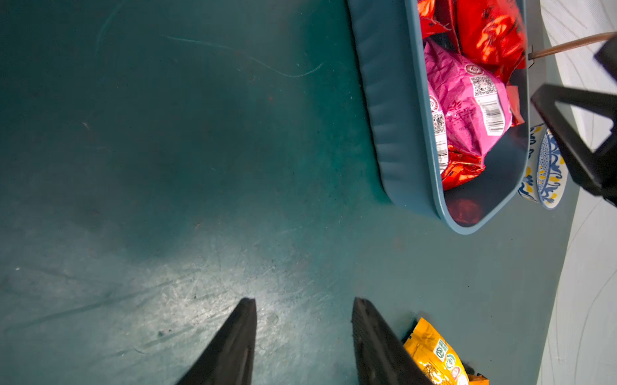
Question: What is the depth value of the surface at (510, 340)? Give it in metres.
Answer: 0.415 m

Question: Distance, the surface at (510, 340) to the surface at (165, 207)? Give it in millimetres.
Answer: 586 mm

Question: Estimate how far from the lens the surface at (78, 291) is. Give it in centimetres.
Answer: 11.4 cm

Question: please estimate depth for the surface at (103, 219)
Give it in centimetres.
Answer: 11.6 cm

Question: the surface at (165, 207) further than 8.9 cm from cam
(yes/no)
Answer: Yes

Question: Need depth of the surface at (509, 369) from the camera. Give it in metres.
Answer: 0.424 m

